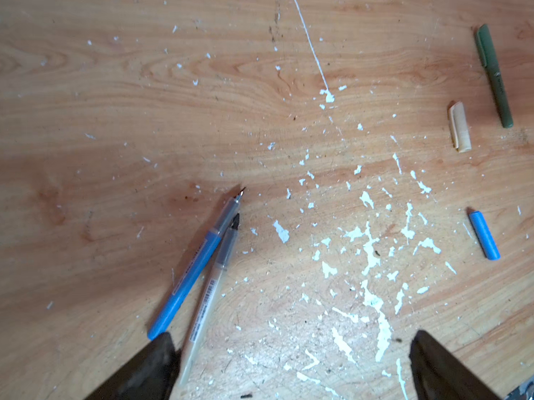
**Question:** Which vertical edge of the frame is not the closest one to the olive green pen at <494, 76>, left or right?
**Answer:** left

**Question:** If the gripper were lined up over the blue pen at <190, 271> but meant to reach the olive green pen at <494, 76>, which way should it shift in the image, right or left?
**Answer:** right

**Question:** If they were matching objects, which would take up more pixels in this wrist-camera shot, the blue pen at <190, 271> or the olive green pen at <494, 76>?
**Answer:** the blue pen

**Question:** Which way in the image would the blue pen at <190, 271> need to slide to cover the beige cap at <458, 126>, right or left?
**Answer:** right

**Question:** Reading the picture upward from its lower edge, which comes last, the blue pen at <190, 271> or the olive green pen at <494, 76>?
**Answer:** the olive green pen

